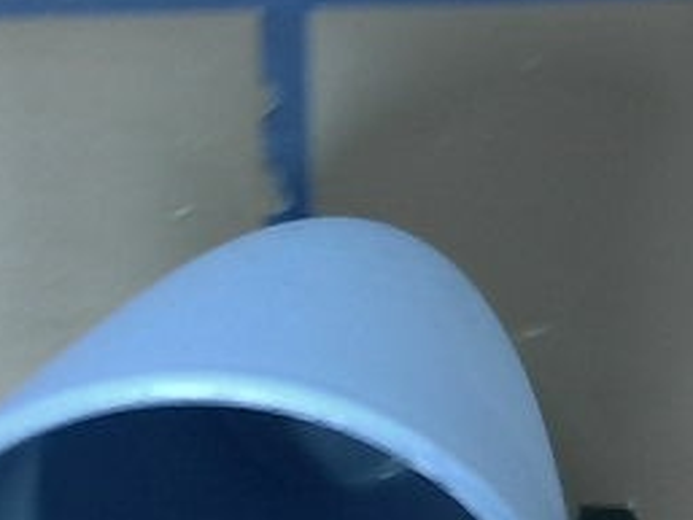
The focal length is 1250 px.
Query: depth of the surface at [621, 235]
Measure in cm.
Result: 25.6 cm
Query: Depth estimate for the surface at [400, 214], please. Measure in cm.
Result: 25.8 cm
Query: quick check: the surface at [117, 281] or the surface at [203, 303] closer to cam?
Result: the surface at [203, 303]
